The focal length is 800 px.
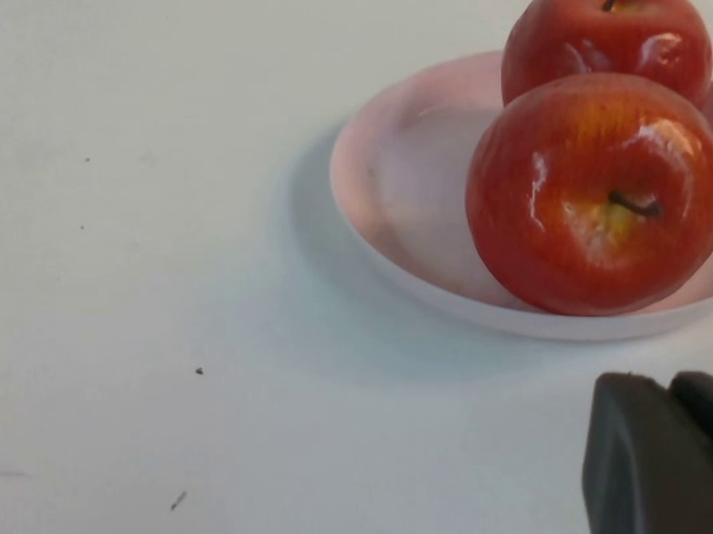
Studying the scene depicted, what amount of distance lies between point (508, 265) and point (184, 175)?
17.2 centimetres

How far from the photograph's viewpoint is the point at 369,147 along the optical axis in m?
0.364

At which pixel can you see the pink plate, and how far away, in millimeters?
(379, 188), 349 millimeters

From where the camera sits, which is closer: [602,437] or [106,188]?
[602,437]

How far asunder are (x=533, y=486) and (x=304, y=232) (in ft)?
0.473

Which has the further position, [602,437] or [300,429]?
[300,429]

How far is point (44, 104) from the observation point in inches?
16.69

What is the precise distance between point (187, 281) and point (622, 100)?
0.172 metres

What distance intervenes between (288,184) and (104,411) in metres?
0.136

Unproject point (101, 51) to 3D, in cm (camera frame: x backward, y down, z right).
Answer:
(-46.7, -12.5, -14.7)

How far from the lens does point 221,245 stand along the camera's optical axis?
330 millimetres

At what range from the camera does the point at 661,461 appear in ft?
0.288

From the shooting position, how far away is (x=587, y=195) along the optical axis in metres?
0.246

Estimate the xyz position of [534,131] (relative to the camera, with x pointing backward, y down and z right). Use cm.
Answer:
(-25.1, -4.2, 5.5)

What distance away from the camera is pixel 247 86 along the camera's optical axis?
1.403 feet

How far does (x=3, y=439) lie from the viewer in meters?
0.262

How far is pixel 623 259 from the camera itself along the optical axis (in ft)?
0.806
